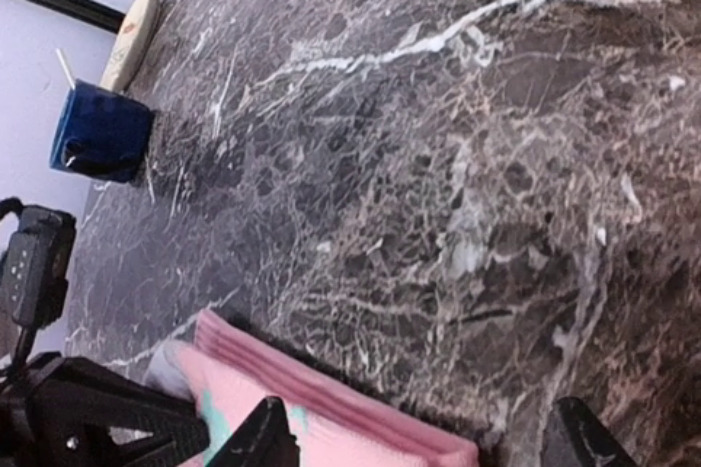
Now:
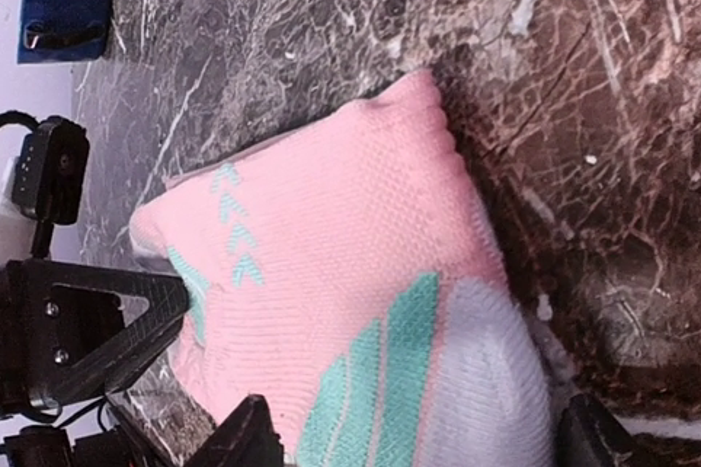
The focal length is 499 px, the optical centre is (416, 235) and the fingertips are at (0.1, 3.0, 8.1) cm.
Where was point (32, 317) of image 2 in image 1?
[51, 451]
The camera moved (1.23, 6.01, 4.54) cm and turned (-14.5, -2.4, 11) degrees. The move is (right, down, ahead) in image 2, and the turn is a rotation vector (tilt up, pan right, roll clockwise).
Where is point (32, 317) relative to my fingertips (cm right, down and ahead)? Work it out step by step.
Same point in image 1: (51, 451)
Lens distortion: large, but it mostly cancels out here
Corrected for the turn = (51, 451) rotated by (14.5, 2.4, -11) degrees = (142, 365)
Disparity in x = 142 − 32 = 110 px
Pixels from centre = 142 − 416 = -274 px
Depth = (focal length × move right − pixels from centre × move ahead) / disparity = (499 × 1.23 − (-274) × 4.54) / 110 = (613.77 − (-1243.96)) / 110 = 1857.73 / 110 = 16.9 cm
Right of the camera ≈ -16.5 cm
Down from the camera ≈ 3.5 cm
Offset = (right, down, depth) − fingertips = (-16.5, 3.5, 16.9) − (0.1, 3.0, 8.1) = (-16.6, 0.5, 8.8) cm
If I closed now, would that point be between the fingertips? no
